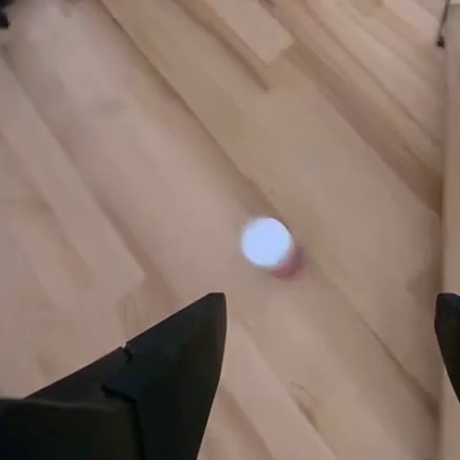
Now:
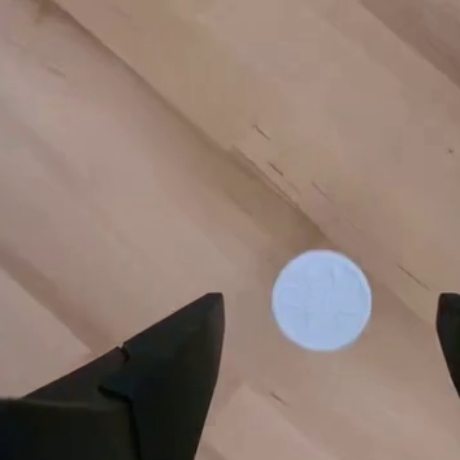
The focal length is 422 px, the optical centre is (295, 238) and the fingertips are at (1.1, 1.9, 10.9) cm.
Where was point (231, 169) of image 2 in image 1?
[249, 190]
